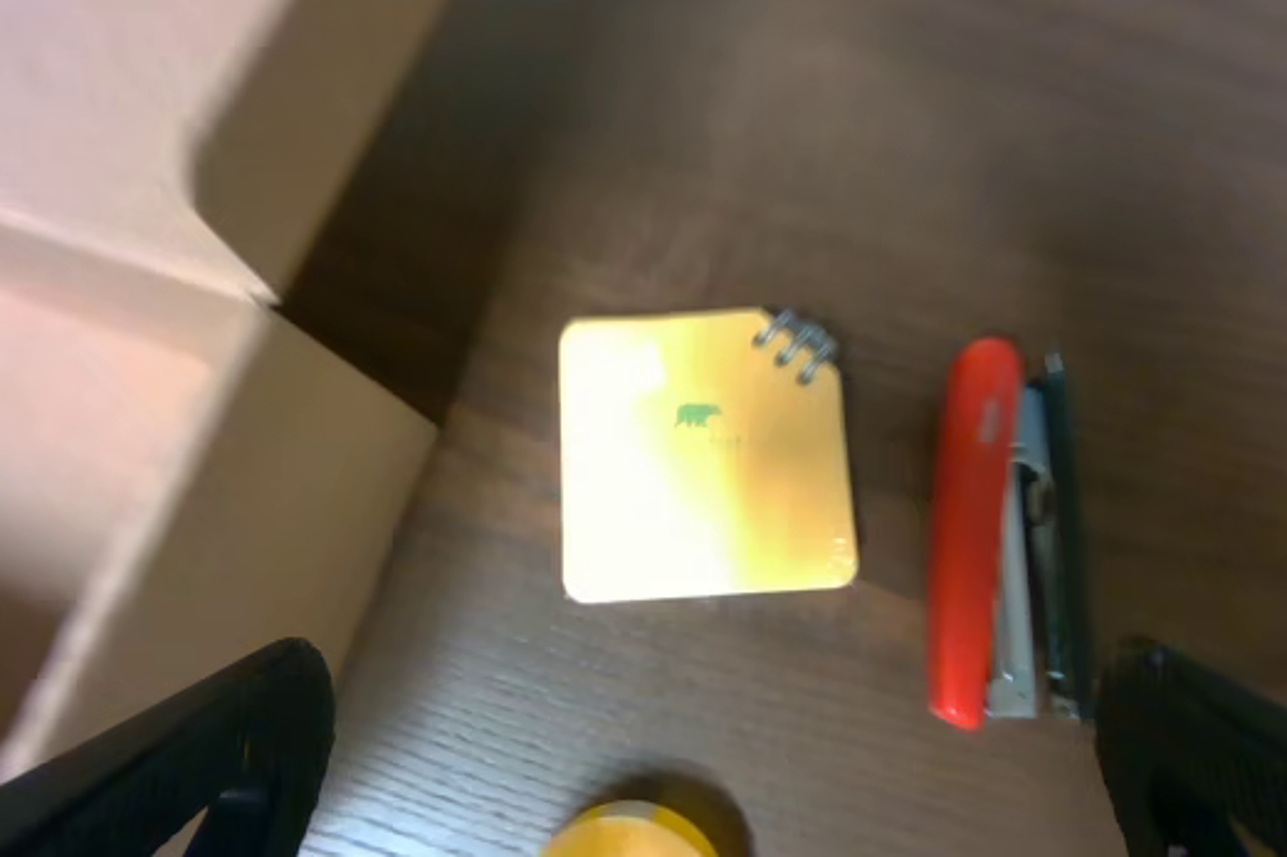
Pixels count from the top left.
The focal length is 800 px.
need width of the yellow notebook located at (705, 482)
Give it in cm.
7.9 cm
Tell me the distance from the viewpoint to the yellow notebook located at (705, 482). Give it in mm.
224 mm
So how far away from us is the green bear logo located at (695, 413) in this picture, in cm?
22.9 cm
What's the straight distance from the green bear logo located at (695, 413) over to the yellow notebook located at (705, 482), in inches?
0.8 in
